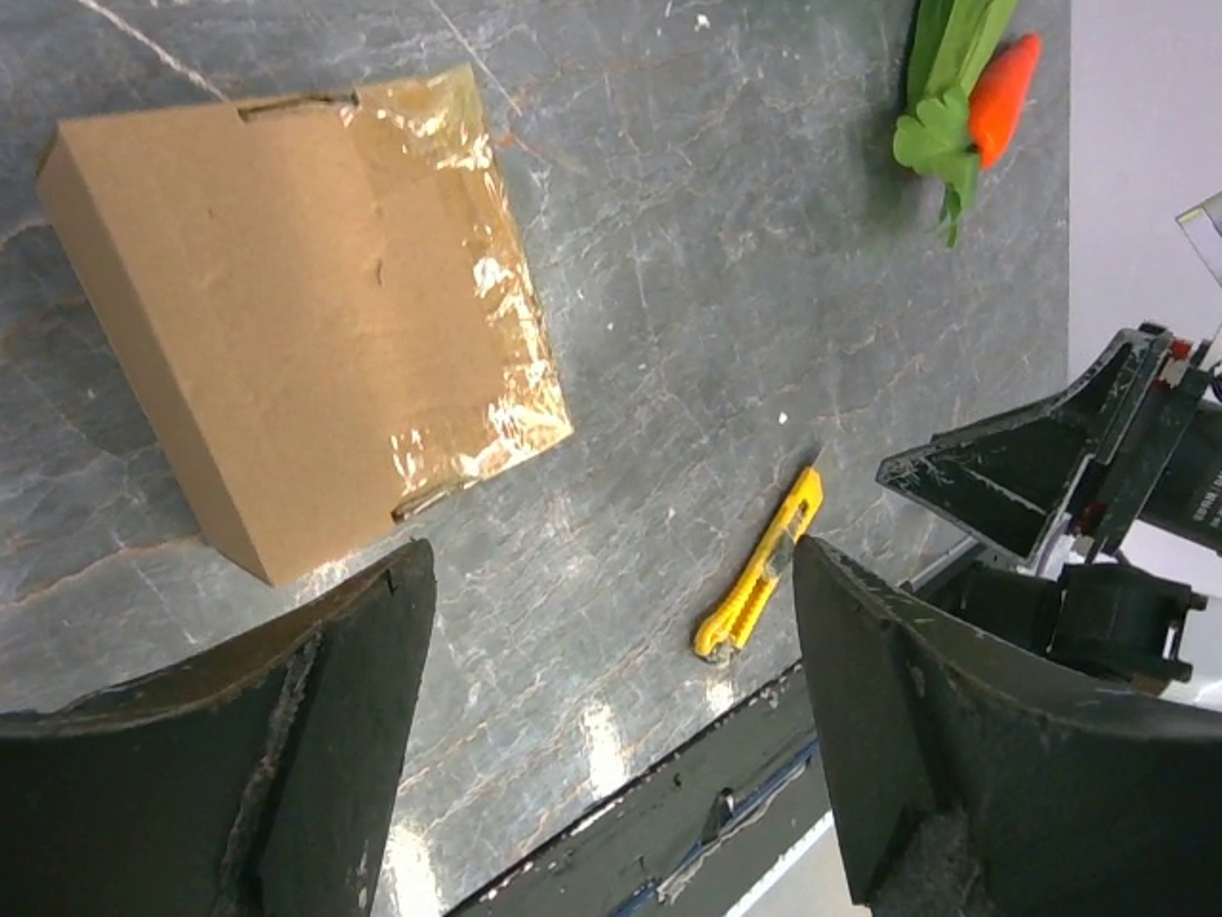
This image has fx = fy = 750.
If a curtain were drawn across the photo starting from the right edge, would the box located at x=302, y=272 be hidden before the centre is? no
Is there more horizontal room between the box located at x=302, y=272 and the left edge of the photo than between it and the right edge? no
